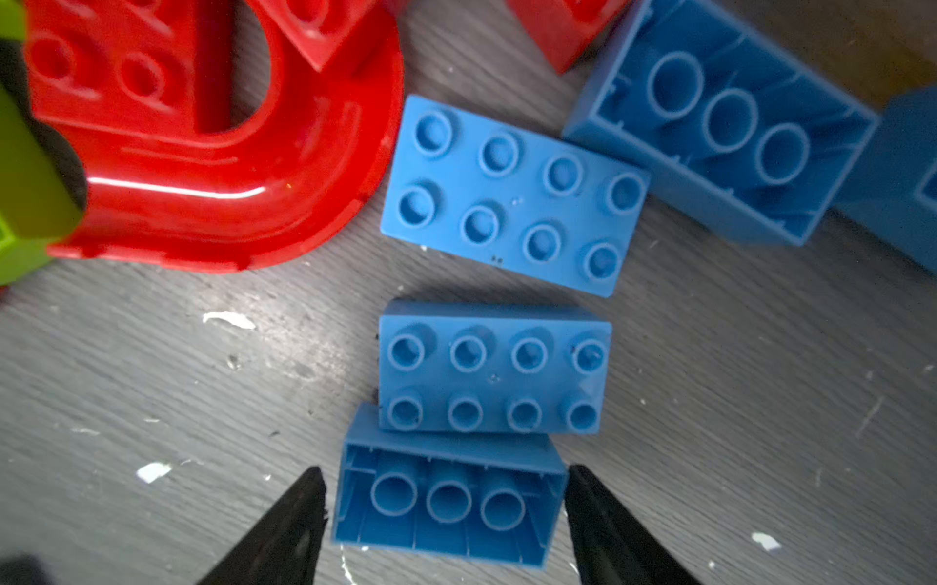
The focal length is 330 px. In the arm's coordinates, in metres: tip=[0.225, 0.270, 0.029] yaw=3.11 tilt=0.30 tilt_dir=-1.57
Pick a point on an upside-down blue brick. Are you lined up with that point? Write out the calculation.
Upside-down blue brick: pixel (449, 501)
Spot straight below the gripper: (447, 481)
Offset right in the image ≈ 0.001 m
Offset up in the image ≈ -0.007 m
Image right, in the arm's axes = (cos(yaw), sin(yaw)) = (cos(3.11), sin(3.11)) = (-1.000, 0.032)
Image up, in the arm's axes = (-sin(yaw), cos(yaw)) = (-0.032, -1.000)
Move = offset right * image right + offset up * image up = 0.001 * (-1.000, 0.032) + (-0.007) * (-0.032, -1.000) = (-0.001, 0.007) m
Target = tip + move = (0.225, 0.270) + (-0.001, 0.007) = (0.224, 0.277) m
Distance to move = sqrt((-0.001)^2 + 0.007^2) = 0.007 m
Lined up (within 0.02 m)? 0.007 < 0.02, so yes
